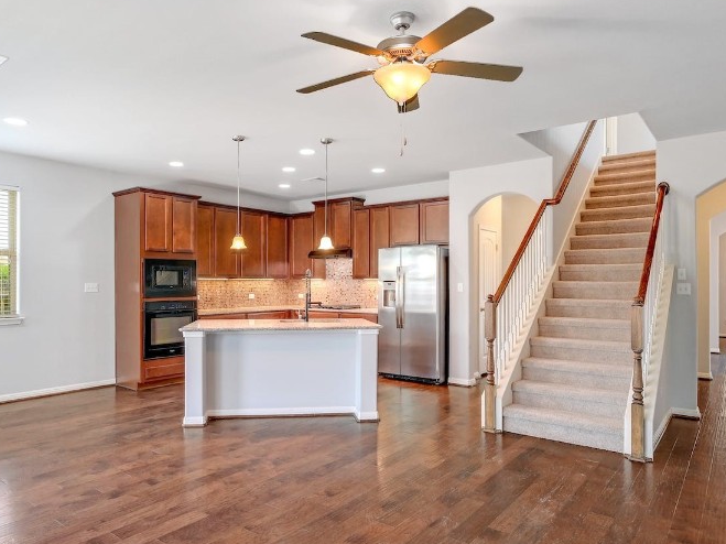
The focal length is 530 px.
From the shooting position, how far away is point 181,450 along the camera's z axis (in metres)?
4.01

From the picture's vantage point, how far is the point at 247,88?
3830mm

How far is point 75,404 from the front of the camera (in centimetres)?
542

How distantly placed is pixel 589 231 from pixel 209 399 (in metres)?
4.86

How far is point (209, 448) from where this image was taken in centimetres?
408

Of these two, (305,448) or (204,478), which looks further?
(305,448)

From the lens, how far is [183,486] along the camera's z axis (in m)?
3.32

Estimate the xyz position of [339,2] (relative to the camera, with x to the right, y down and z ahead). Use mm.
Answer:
(-128, -1338, 2676)

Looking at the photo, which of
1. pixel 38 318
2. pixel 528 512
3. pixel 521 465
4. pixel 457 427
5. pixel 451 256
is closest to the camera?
pixel 528 512

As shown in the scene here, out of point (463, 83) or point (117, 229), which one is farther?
point (117, 229)

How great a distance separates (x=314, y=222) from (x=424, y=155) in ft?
9.26

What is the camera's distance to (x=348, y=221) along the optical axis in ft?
26.3

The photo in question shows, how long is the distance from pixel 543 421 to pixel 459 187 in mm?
3340

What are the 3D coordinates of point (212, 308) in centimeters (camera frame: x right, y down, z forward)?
(-228, 55, 776)

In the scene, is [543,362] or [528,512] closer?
[528,512]

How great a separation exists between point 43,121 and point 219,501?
3.58 meters

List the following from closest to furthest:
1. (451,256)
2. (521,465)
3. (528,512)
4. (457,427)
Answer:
1. (528,512)
2. (521,465)
3. (457,427)
4. (451,256)

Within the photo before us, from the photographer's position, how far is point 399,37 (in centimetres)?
265

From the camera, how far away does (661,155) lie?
5.46 m

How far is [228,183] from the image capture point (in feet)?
24.7

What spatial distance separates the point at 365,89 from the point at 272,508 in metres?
2.93

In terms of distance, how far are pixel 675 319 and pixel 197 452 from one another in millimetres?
4525

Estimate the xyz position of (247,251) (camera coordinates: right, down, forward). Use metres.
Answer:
(-1.80, -0.31, 8.01)
